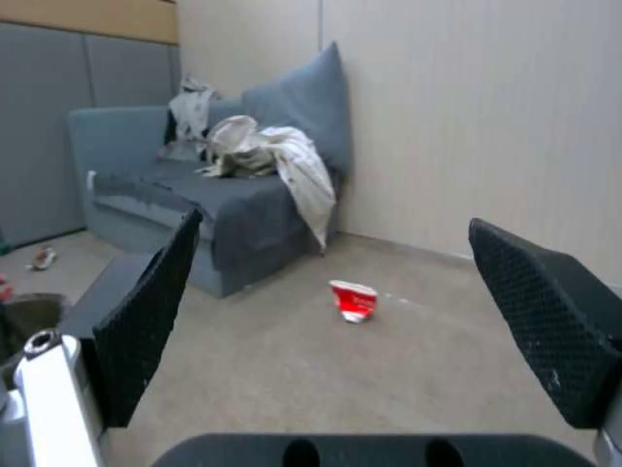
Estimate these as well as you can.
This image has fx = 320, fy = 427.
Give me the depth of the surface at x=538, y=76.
About 1046 mm.
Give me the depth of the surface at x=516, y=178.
About 1135 mm.
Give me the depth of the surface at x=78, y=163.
About 1716 mm.
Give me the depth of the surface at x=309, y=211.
About 1292 mm.
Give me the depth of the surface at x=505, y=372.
About 746 mm.
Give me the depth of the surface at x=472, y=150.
About 1202 mm.
